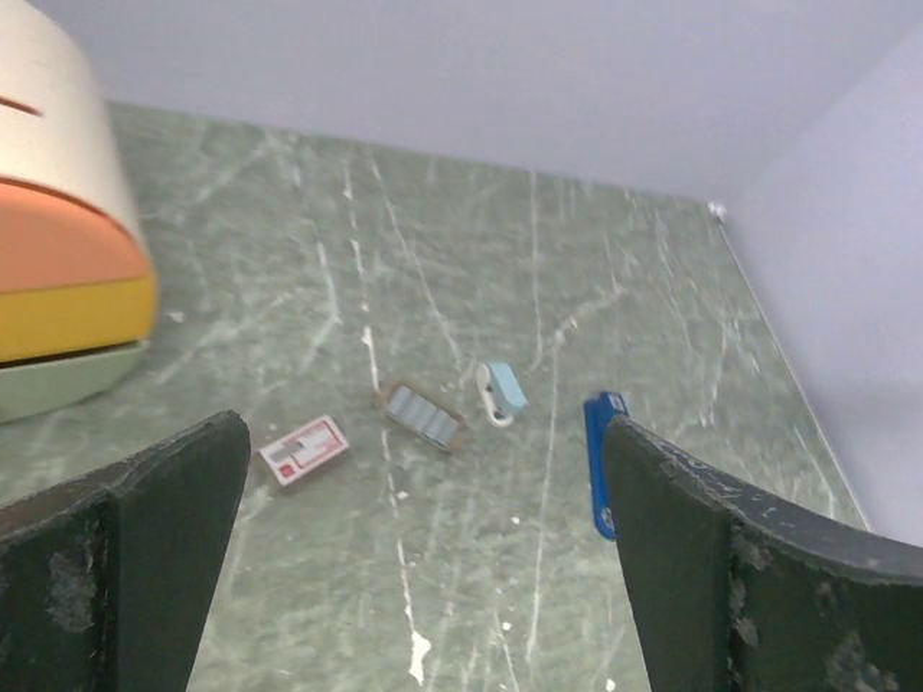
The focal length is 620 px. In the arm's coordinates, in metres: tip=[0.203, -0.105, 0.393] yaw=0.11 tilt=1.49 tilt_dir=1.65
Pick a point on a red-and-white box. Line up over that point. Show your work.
Red-and-white box: pixel (312, 446)
Where the gripper would land: (235, 652)
Error right in the image ≈ 0.031 m
Error up in the image ≈ 0.161 m
Image right, in the arm's axes = (cos(yaw), sin(yaw)) = (cos(0.11), sin(0.11)) = (0.994, 0.110)
Image up, in the arm's axes = (-sin(yaw), cos(yaw)) = (-0.110, 0.994)
Move = error right * image right + error up * image up = 0.031 * (0.994, 0.110) + 0.161 * (-0.110, 0.994) = (0.013, 0.163) m
Target = tip + move = (0.203, -0.105) + (0.013, 0.163) = (0.216, 0.058) m
Length of the move = sqrt(0.013^2 + 0.163^2) = 0.164 m
Lined up to begin with (within 0.02 m)? 0.164 >= 0.02, so no
